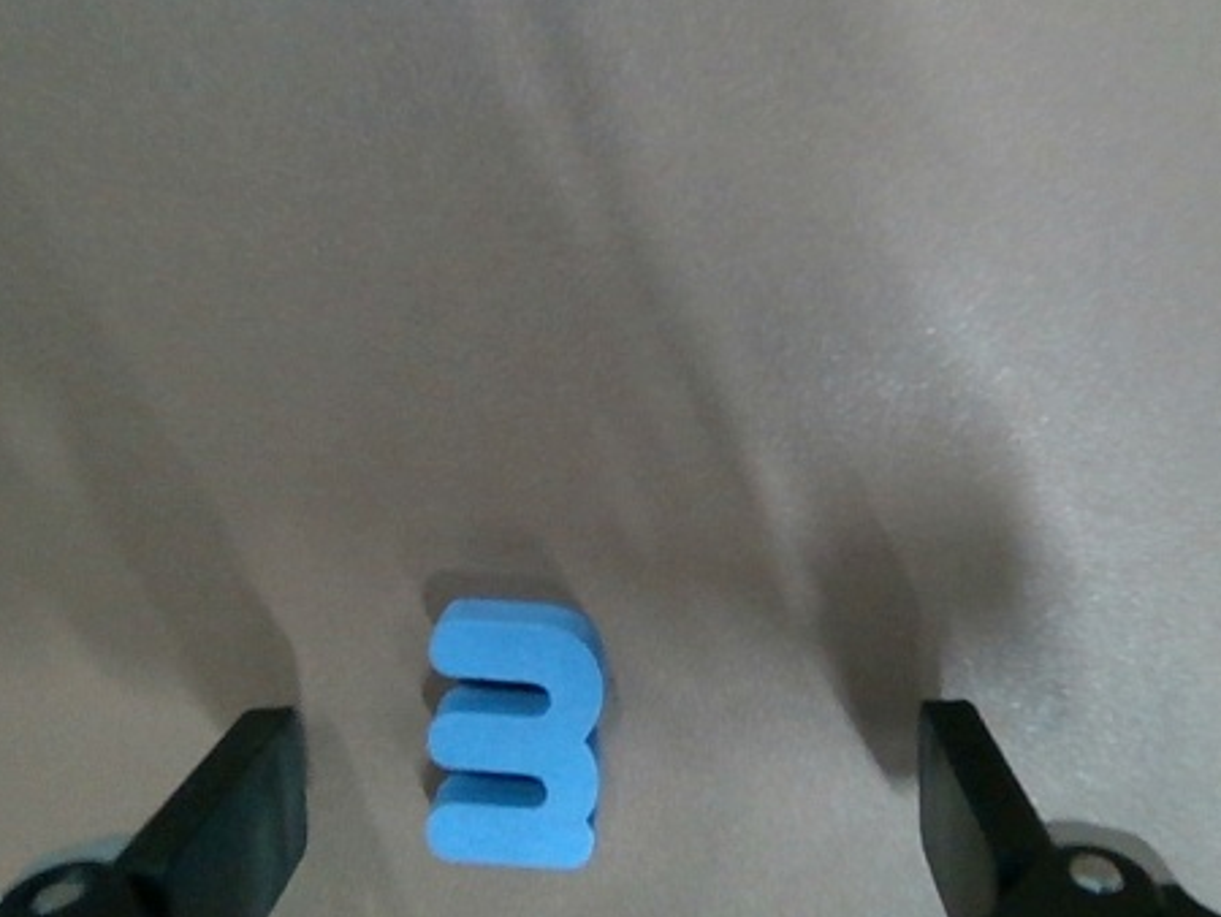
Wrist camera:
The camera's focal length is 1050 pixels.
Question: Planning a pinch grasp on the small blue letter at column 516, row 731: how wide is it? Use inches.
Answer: 0.9 in

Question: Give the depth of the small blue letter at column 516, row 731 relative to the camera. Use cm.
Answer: 14.5 cm

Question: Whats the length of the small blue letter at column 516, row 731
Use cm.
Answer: 3.8 cm

